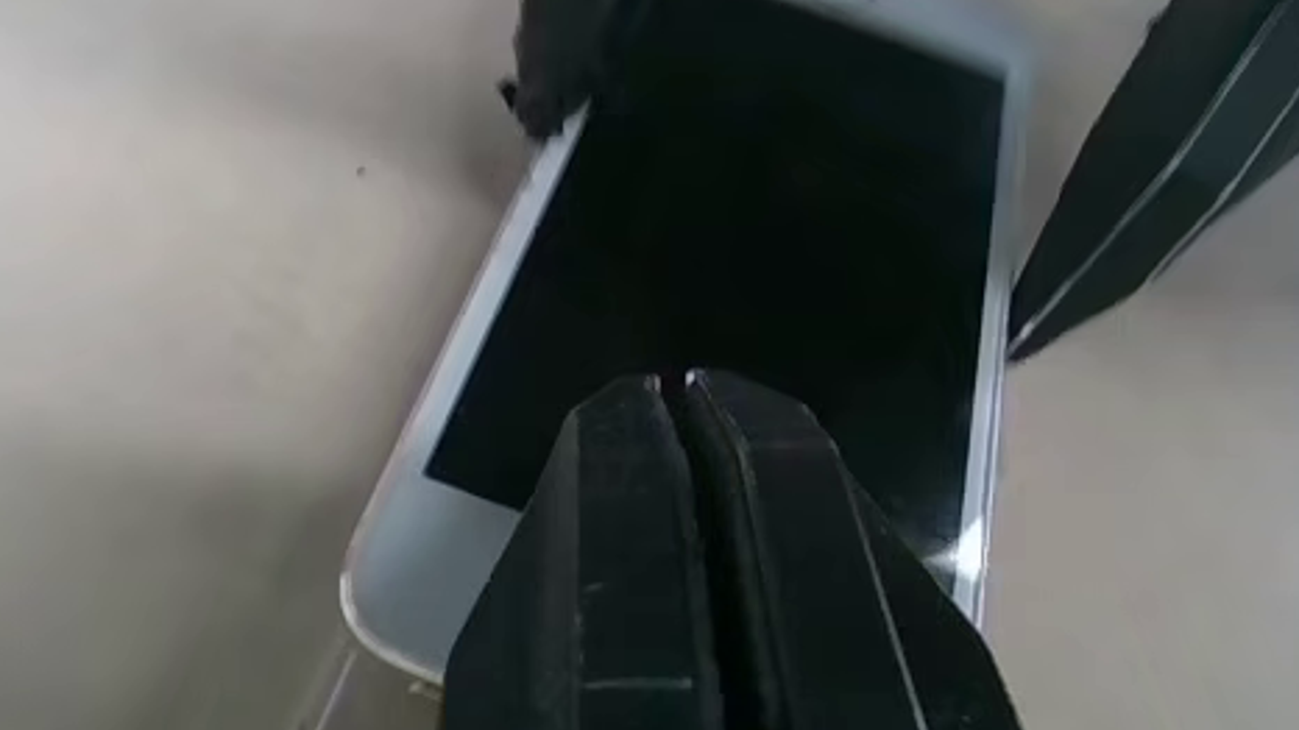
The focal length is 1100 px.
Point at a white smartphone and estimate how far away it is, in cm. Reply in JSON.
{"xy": [776, 207], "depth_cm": 12.9}
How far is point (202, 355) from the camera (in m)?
0.122
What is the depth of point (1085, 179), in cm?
11.2
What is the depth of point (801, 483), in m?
0.071
